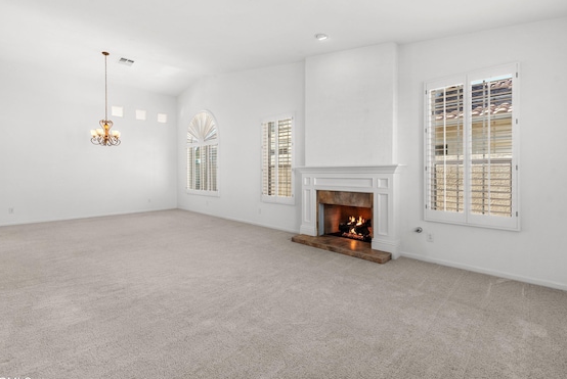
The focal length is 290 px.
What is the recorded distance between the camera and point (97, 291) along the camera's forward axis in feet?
10.0

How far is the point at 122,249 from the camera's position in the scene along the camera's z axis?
183 inches

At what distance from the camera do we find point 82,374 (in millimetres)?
1824

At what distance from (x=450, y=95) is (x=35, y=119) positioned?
8575 mm

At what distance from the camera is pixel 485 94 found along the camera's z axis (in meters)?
3.54

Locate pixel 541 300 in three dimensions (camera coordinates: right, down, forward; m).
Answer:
(2.52, 1.09, 2.88)

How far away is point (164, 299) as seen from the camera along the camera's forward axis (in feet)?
9.40

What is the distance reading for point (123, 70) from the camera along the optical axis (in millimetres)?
7073

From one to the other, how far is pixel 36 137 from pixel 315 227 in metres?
6.87

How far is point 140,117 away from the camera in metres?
8.58

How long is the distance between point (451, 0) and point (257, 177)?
14.9ft

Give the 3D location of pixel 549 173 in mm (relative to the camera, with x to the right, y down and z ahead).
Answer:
(2922, -183, 3220)

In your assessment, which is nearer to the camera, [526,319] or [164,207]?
[526,319]

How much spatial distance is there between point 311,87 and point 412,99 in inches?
67.3

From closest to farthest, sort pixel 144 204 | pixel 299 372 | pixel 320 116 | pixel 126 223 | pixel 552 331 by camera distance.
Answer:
pixel 299 372 < pixel 552 331 < pixel 320 116 < pixel 126 223 < pixel 144 204

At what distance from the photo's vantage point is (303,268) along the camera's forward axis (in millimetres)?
3777

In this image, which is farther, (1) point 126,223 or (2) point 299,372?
(1) point 126,223

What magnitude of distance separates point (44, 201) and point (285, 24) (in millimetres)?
7015

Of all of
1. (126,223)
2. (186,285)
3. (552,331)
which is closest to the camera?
(552,331)

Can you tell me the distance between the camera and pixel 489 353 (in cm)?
203

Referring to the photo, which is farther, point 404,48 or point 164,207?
point 164,207

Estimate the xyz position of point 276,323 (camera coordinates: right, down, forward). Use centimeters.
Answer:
(-5, 109, 243)

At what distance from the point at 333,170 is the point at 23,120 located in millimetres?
7163
